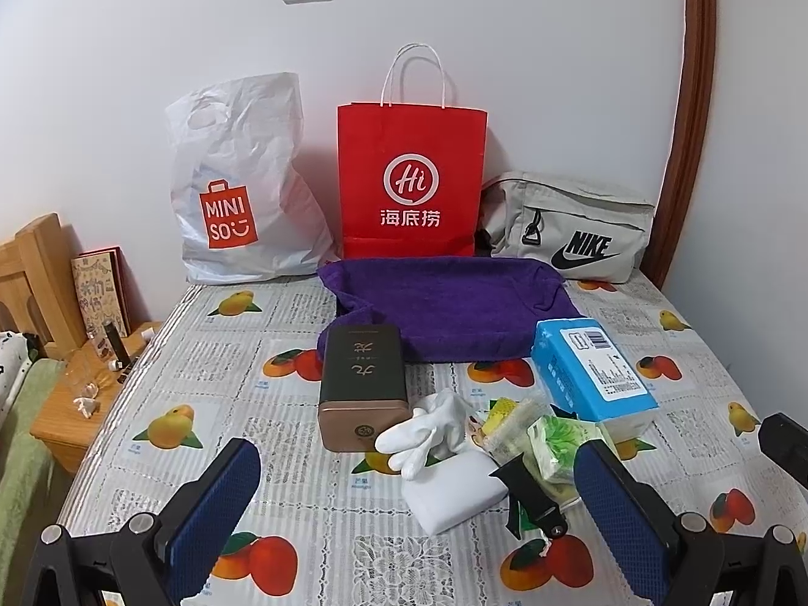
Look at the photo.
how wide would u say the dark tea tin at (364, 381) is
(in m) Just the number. 0.078
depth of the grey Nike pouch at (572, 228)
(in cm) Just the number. 59.9
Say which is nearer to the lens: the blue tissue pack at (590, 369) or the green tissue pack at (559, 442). green tissue pack
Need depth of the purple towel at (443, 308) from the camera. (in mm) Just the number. 543
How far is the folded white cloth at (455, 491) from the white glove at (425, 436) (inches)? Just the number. 2.1
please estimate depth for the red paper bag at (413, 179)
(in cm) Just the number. 55.2
